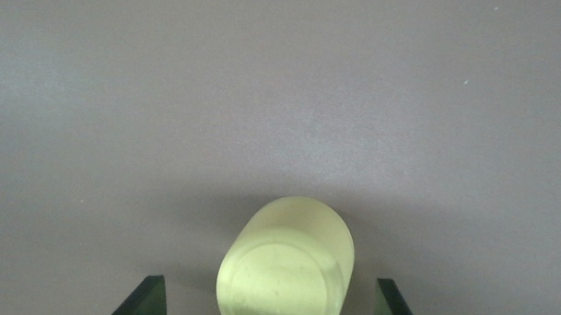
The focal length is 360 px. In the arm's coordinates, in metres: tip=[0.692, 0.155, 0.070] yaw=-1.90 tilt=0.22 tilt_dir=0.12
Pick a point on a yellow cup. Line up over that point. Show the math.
Yellow cup: pixel (283, 276)
Going straight down, the gripper lands at: (273, 287)
Gap right in the image ≈ 0.007 m
Gap up in the image ≈ 0.009 m
Image right, in the arm's axes = (cos(yaw), sin(yaw)) = (cos(-1.90), sin(-1.90)) = (-0.323, -0.946)
Image up, in the arm's axes = (-sin(yaw), cos(yaw)) = (0.946, -0.323)
Move = gap right × image right + gap up × image up = 0.007 × (-0.323, -0.946) + 0.009 × (0.946, -0.323) = (0.006, -0.010) m
Goal = tip + move = (0.692, 0.155) + (0.006, -0.010) = (0.698, 0.145) m
Distance to move = √(0.006² + (-0.010)²) = 0.012 m
Already lined up (within 0.02 m)? 0.012 < 0.02, so yes
